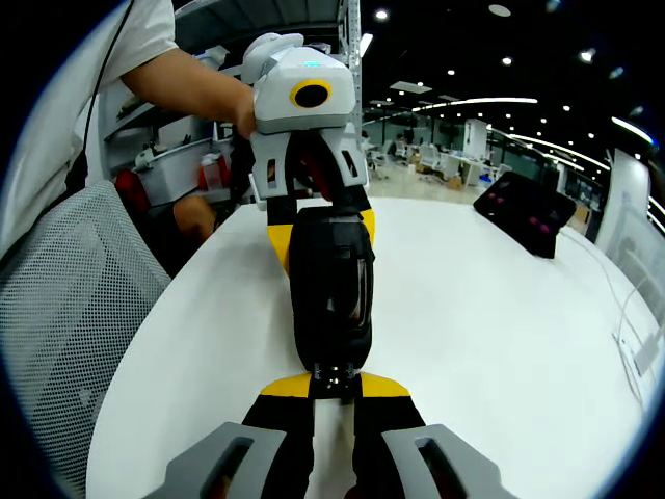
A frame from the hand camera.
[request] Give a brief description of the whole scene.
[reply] Gripper jaws in black, grey and yellow reach over a white table, with a black object in the middle of the view. A person in a white top stands at the left with a hand on a white device. Behind them are shelves and a large office with desks, chairs and a dark ceiling.
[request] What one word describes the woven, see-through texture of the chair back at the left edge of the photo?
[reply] Mesh
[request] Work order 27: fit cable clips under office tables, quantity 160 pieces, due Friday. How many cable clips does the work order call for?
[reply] 160 pieces
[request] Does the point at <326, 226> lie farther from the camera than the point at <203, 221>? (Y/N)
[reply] N
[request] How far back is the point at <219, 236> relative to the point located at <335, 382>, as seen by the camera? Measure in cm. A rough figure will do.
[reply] Estimated 20 centimeters.
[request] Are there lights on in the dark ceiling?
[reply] Yes, several are lit.
